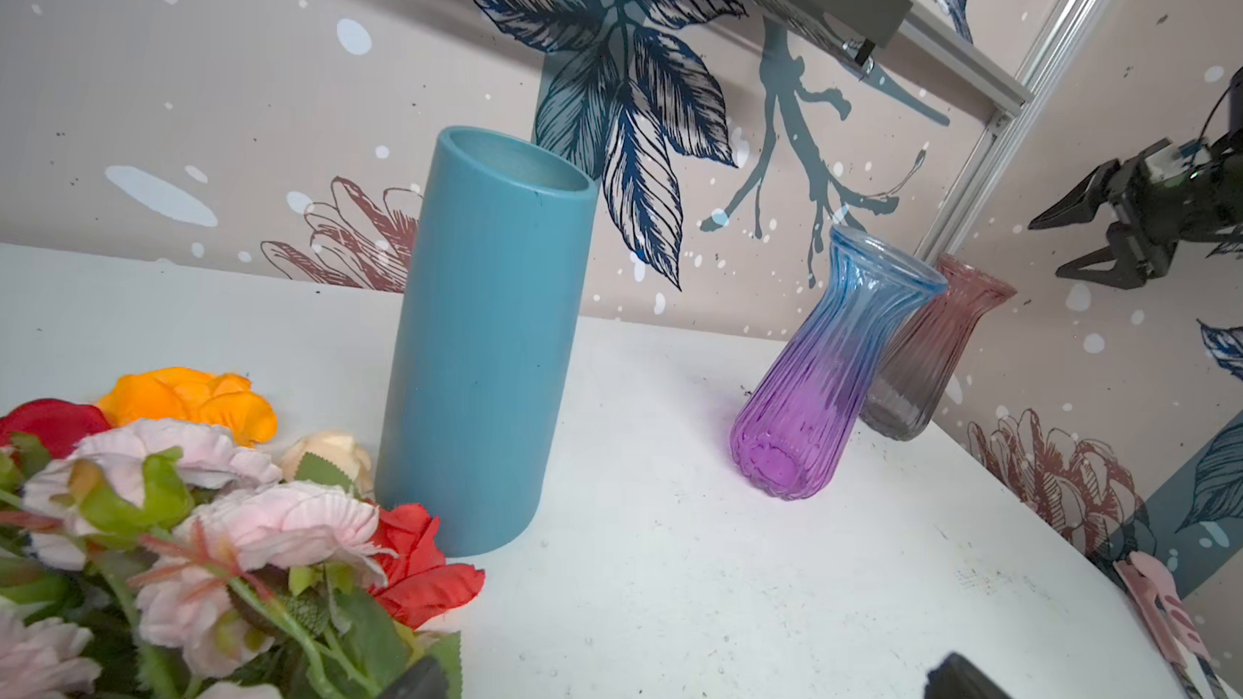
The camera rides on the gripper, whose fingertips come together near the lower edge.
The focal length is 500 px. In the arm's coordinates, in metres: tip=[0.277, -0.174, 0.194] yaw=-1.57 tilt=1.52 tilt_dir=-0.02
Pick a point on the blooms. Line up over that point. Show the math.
Blooms: pixel (213, 515)
Spot straight below the gripper: below the picture
Offset right in the picture ≈ -0.148 m
Offset up in the picture ≈ 0.084 m
Picture right, in the arm's axes = (cos(yaw), sin(yaw)) = (cos(-1.57), sin(-1.57)) = (0.001, -1.000)
Picture up, in the arm's axes = (-sin(yaw), cos(yaw)) = (1.000, 0.001)
Move = offset right × picture right + offset up × picture up = -0.148 × (0.001, -1.000) + 0.084 × (1.000, 0.001) = (0.084, 0.148) m
Goal = tip + move = (0.277, -0.174) + (0.084, 0.148) = (0.361, -0.026) m
Length of the move = √(0.084² + 0.148²) = 0.170 m
Lined up before moving (within 0.02 m)? 0.170 ≥ 0.02, so no
